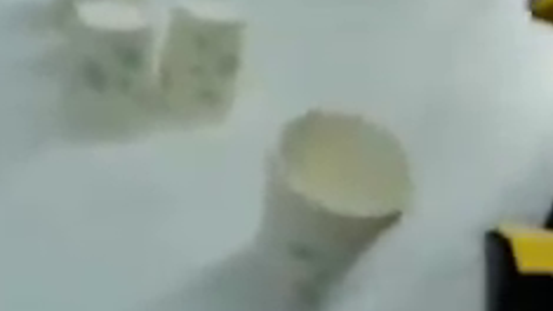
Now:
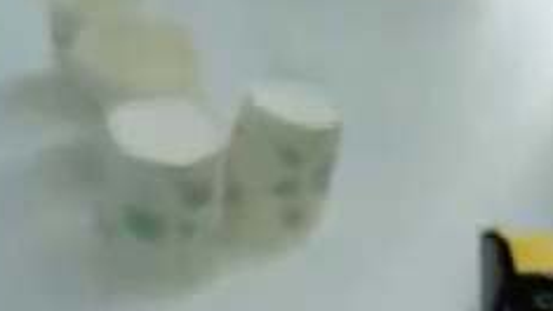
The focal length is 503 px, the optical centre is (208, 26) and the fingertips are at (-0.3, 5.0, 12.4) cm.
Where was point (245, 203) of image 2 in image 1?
[173, 82]
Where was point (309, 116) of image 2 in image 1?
[219, 15]
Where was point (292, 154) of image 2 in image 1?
[203, 42]
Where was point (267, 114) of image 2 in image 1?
[188, 13]
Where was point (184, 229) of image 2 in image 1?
[122, 84]
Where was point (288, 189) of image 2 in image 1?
[200, 70]
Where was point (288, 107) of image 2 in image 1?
[205, 9]
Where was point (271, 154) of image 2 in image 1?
[189, 43]
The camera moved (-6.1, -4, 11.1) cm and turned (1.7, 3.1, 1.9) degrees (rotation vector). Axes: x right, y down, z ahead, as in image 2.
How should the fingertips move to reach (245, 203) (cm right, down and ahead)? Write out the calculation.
Match in image 1: (173, 82)
Lens distortion: too large to triangulate
Depth by eye ≈ 25.0 cm
Right of the camera ≈ 2.0 cm
Down from the camera ≈ 9.2 cm
From the fingertips = (right, down, depth) - fingertips = (2.0, 9.2, 25.0) - (-0.3, 5.0, 12.4) = (2.3, 4.2, 12.6) cm
Is that point where the fingertips would close? no
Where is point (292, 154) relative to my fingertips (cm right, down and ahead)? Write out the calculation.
Match in image 1: (203, 42)
Lens distortion: small
With the camera's turn undone = (203, 42) rotated by (-1.7, -3.1, -1.9) degrees = (177, 58)
Parallax in x = 177 - 292 = -115 px
Pixels from centre = 177 - 208 = -31 px
Depth = (focal length · move right - pixels from centre · move ahead) / parallax = (503 · (-6.1) - (-31) · 11.1) / (-115) = (-3068.3 - (-344.1)) / (-115) = -2724.2 / (-115) = 23.7 cm
Right of the camera ≈ 4.1 cm
Down from the camera ≈ 6.2 cm
From the fingertips = (right, down, depth) - fingertips = (4.1, 6.2, 23.7) - (-0.3, 5.0, 12.4) = (4.4, 1.2, 11.3) cm
Is that point where the fingertips would close? no
